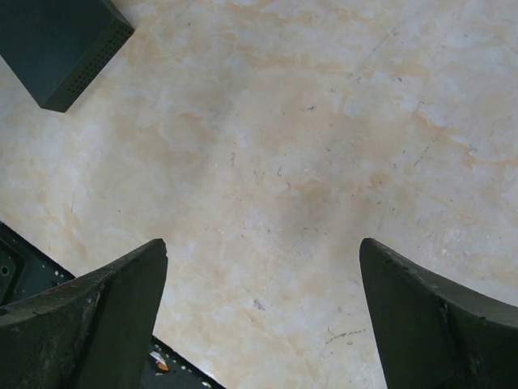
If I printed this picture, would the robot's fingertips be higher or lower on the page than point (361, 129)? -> lower
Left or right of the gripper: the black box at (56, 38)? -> left
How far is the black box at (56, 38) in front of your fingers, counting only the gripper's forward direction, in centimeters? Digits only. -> 20.0
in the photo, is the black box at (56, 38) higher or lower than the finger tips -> higher
